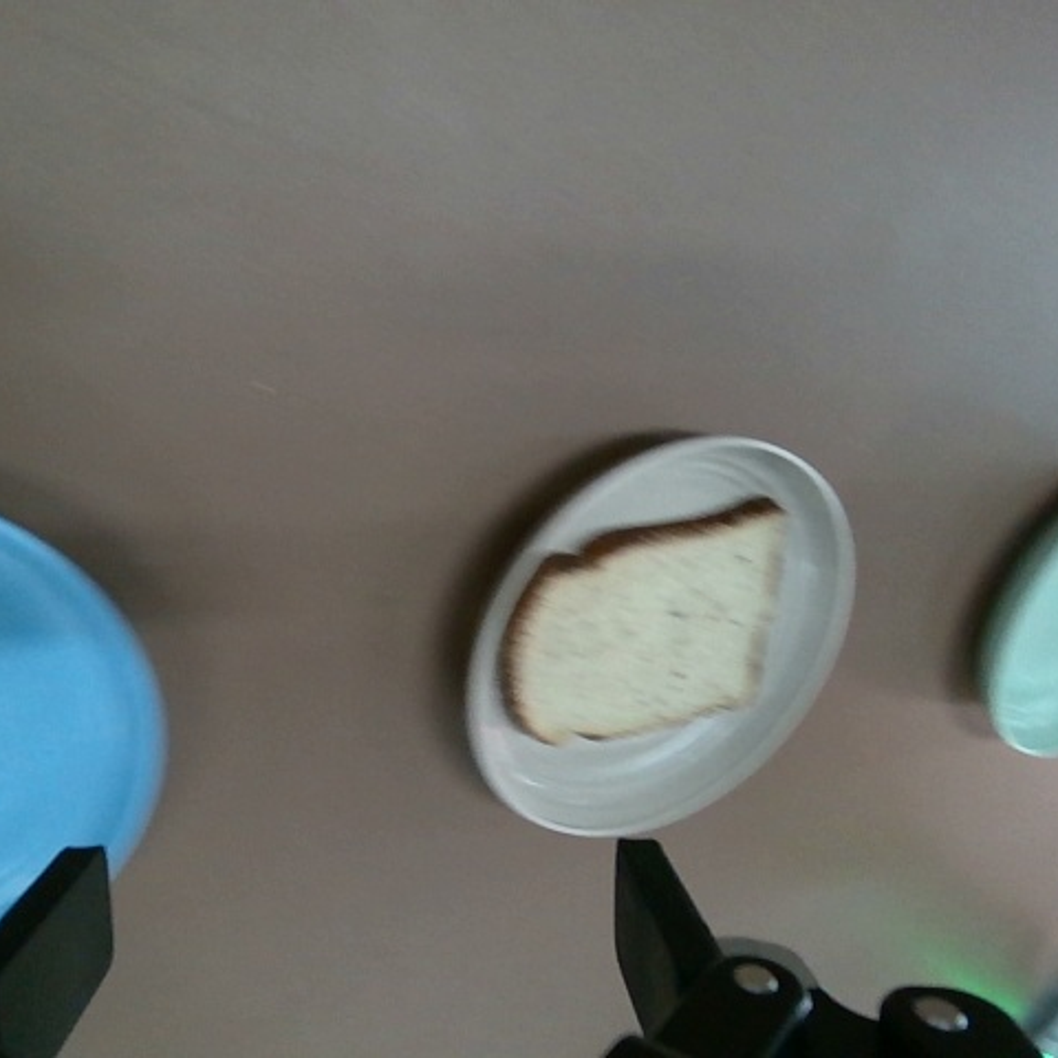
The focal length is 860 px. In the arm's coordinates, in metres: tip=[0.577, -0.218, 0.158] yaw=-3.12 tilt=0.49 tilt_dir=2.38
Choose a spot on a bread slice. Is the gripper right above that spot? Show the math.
Bread slice: at (640, 633)
Spot straight below the gripper: (226, 535)
Gap right in the image ≈ 0.168 m
Gap up in the image ≈ -0.072 m
Image right, in the arm's axes = (cos(yaw), sin(yaw)) = (cos(-3.12), sin(-3.12)) = (-1.000, -0.022)
Image up, in the arm's axes = (-sin(yaw), cos(yaw)) = (0.022, -1.000)
Move = gap right · image right + gap up · image up = 0.168 · (-1.000, -0.022) + (-0.072) · (0.022, -1.000) = (-0.170, 0.068) m
Target = tip + move = (0.577, -0.218) + (-0.170, 0.068) = (0.407, -0.150) m
Distance to move = √((-0.170)² + 0.068²) = 0.183 m
Lined up (within 0.02 m)? 0.183 ≥ 0.02, so no
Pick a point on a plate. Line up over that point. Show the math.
Plate: at (620, 787)
Spot straight below the gripper: (226, 535)
Gap right in the image ≈ 0.170 m
Gap up in the image ≈ -0.162 m
Image right, in the arm's axes = (cos(yaw), sin(yaw)) = (cos(-3.12), sin(-3.12)) = (-1.000, -0.022)
Image up, in the arm's axes = (-sin(yaw), cos(yaw)) = (0.022, -1.000)
Move = gap right · image right + gap up · image up = 0.170 · (-1.000, -0.022) + (-0.162) · (0.022, -1.000) = (-0.174, 0.158) m
Target = tip + move = (0.577, -0.218) + (-0.174, 0.158) = (0.403, -0.060) m
Distance to move = √((-0.174)² + 0.158²) = 0.235 m
Lined up already (within 0.02 m)? 0.235 ≥ 0.02, so no
